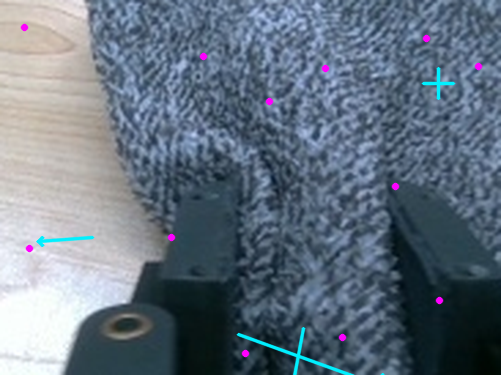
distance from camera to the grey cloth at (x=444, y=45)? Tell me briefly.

The grey cloth at (x=444, y=45) sits about 0.129m away.

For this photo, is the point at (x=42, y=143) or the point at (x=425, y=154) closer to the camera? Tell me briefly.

The point at (x=425, y=154) is closer to the camera.

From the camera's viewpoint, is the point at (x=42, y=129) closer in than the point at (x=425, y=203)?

No.

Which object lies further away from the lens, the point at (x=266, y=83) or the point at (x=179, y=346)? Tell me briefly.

The point at (x=266, y=83) is more distant.

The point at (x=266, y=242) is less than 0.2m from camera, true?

Yes.

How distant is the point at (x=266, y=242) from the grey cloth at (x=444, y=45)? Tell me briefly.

I'd say 0.068m.

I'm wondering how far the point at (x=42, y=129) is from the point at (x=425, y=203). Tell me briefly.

Around 0.088m.

